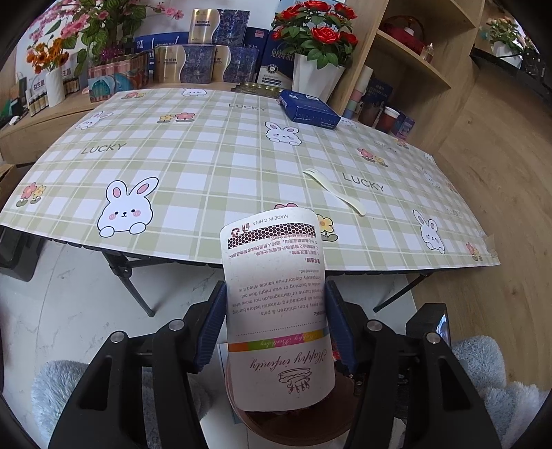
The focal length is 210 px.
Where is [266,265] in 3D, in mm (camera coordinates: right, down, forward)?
(-4, 19, 111)

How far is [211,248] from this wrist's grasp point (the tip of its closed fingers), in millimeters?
92

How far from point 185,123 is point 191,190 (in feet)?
0.665

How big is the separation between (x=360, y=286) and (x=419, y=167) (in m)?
0.519

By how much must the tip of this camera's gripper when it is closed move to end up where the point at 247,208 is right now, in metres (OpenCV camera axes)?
(-0.031, -0.059, 0.112)

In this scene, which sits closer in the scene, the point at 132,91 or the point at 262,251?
the point at 262,251

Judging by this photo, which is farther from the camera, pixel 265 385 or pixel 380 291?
pixel 380 291

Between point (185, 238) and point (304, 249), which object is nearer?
point (304, 249)

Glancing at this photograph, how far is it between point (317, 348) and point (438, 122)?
98.3cm

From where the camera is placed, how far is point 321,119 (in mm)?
451

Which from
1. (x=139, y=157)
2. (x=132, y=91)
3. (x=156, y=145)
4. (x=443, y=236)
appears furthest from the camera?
(x=132, y=91)

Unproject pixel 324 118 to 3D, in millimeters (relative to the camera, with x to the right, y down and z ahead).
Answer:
(119, -265, 449)

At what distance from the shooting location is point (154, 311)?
0.559m

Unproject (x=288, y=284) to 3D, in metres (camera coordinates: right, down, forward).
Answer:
(0.007, 0.028, 0.107)

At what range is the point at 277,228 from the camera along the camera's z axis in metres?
0.119

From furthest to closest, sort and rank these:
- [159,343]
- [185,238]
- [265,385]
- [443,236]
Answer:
[443,236] > [185,238] > [265,385] > [159,343]

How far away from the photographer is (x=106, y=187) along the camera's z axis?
0.209 m

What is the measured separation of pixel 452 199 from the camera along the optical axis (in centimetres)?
48.3

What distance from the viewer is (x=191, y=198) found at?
0.232m

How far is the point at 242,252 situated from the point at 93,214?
0.673 feet

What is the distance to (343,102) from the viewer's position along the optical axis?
0.600 metres

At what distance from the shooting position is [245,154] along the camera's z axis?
0.314m

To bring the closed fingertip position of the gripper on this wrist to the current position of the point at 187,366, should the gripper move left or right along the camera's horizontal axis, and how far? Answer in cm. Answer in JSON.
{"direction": "left", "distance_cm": 3.0}

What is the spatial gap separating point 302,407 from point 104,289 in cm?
75.6

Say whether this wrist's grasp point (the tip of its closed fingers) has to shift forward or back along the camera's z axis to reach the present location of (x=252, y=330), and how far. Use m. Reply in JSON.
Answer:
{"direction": "back", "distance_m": 0.029}

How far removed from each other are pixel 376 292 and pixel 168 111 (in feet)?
3.125

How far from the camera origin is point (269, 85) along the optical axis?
2.491ft
